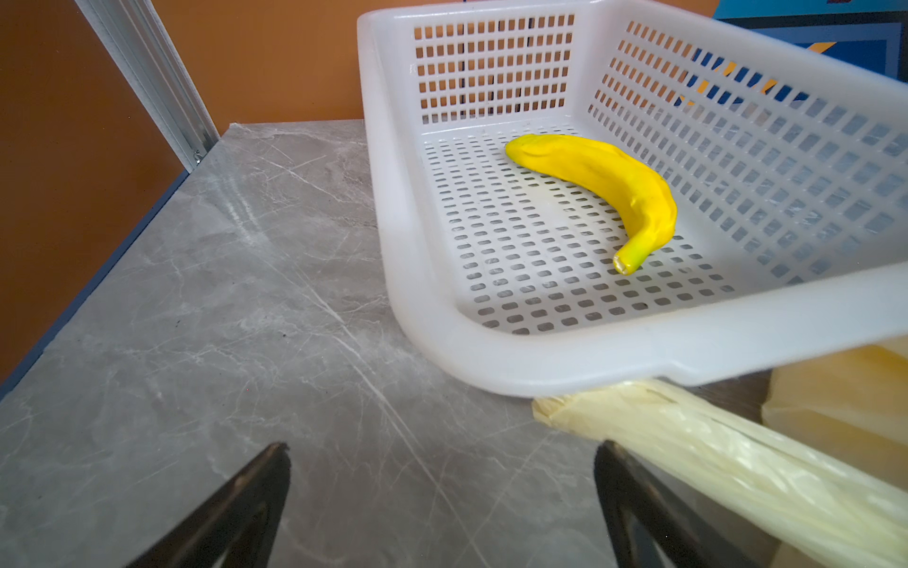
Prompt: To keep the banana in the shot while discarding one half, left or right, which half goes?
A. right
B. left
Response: B

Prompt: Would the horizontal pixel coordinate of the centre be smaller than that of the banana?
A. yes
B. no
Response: A

